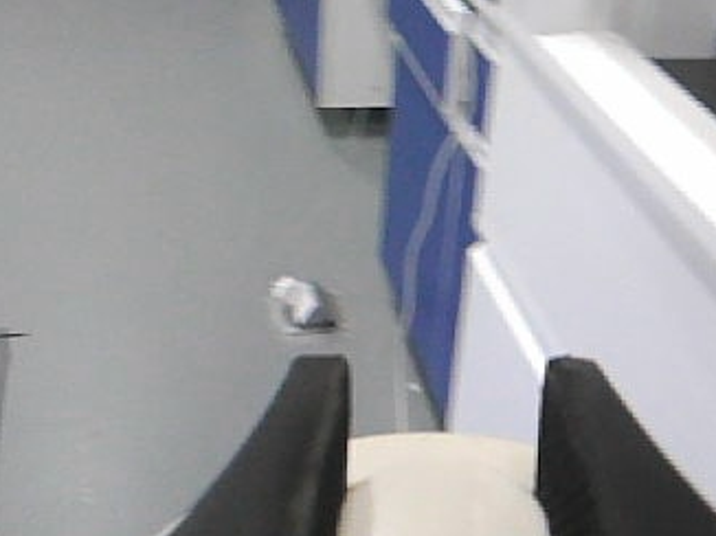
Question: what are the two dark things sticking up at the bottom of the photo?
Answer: they look like the fingers of the gripper.

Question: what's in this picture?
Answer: a blurry view past two dark gripper fingers with a rounded cream-colored thing between them, showing a grey floor with a small crumpled-looking white and grey item on it, and blue and white panels or furniture on the right.

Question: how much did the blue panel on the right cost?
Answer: i can't tell what the blue panel cost from a photo.

Question: What's the camera depth reading for the spot at 62,337 (centimetres)? Round it. Number only.
Answer: 187

Question: Less than 500 cm between the lens and the grey floor seen at 73,229? (yes/no)
Answer: Yes

Question: What's the length of the vector from the grey floor seen at 73,229 to the spot at 34,420 (centimetres)? Round it. Number only.
Answer: 57

Question: How far back from the spot at 71,242 is the spot at 7,117 along the optical axis (centimetres)? Round it. Number only.
Answer: 45

